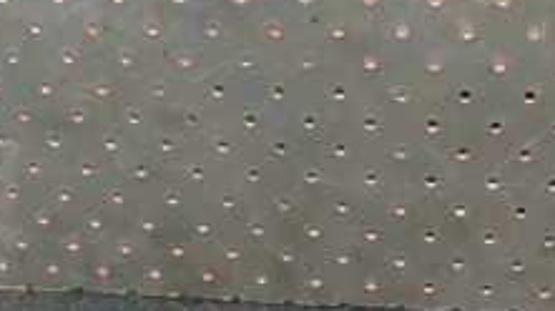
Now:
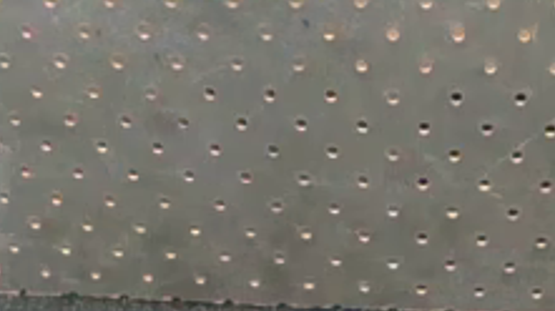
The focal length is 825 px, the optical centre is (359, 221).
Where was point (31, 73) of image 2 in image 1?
[39, 69]
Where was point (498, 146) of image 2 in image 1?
[507, 144]
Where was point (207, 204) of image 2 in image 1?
[215, 200]
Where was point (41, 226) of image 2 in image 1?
[49, 222]
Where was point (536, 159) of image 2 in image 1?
[544, 157]
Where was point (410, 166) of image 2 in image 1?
[418, 164]
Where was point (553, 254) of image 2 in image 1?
out of view
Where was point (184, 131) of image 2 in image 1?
[192, 127]
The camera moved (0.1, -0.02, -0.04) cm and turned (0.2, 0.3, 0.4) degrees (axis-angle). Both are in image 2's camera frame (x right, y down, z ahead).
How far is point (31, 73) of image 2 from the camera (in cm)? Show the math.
In image 1: (39, 69)
Lens distortion: small
Corrected for the turn = (39, 69) rotated by (-0.2, -0.3, -0.4) degrees = (33, 74)
Shift in x = 33 - 31 = 2 px, too small to triangulate
Depth ~ 35.4 cm
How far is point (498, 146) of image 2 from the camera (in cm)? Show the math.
In image 1: (507, 144)
Lens distortion: small
Corrected for the turn = (507, 144) rotated by (-0.2, -0.3, -0.4) degrees = (502, 146)
Shift in x = 502 - 498 = 4 px, too small to triangulate
Depth ~ 34.2 cm
